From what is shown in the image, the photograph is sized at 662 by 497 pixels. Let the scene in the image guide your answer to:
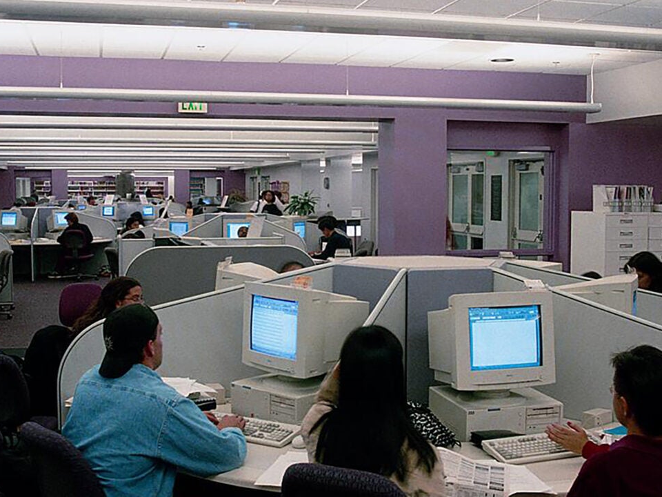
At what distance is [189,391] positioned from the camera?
351 centimetres

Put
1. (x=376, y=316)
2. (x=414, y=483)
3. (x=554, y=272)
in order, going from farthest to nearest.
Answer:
(x=554, y=272) → (x=376, y=316) → (x=414, y=483)

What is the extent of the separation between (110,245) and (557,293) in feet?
41.2

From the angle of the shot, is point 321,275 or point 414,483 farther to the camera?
point 321,275

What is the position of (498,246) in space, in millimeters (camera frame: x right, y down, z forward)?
(2090, -22, 10459)

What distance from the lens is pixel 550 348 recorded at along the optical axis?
328 centimetres

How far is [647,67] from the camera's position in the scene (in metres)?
8.02

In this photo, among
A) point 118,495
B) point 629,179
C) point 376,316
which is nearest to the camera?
point 118,495

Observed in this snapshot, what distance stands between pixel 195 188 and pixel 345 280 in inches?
1164

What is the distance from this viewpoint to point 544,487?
266 centimetres

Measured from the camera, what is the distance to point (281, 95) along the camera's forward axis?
689 centimetres

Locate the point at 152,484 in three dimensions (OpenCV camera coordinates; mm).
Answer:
(-590, 779, 2778)

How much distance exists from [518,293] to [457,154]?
651 cm

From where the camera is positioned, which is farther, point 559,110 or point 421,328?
point 559,110

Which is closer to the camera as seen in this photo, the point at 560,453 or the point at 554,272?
the point at 560,453

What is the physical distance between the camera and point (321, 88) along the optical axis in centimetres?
814

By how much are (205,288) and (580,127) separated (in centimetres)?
463

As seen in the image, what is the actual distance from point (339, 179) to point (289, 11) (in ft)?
49.1

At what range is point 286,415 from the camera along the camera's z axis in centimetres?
337

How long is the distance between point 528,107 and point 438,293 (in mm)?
4135

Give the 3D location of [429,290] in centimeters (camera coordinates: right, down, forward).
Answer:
(42, 18, 355)

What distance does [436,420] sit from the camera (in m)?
3.17

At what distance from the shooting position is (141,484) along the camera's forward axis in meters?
2.76
